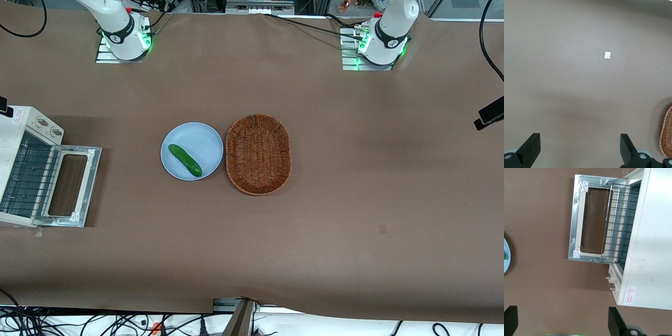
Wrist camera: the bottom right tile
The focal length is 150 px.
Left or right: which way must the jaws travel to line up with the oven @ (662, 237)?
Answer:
Should be right.
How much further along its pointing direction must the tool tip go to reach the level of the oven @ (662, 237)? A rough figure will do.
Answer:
0.22 metres or so.
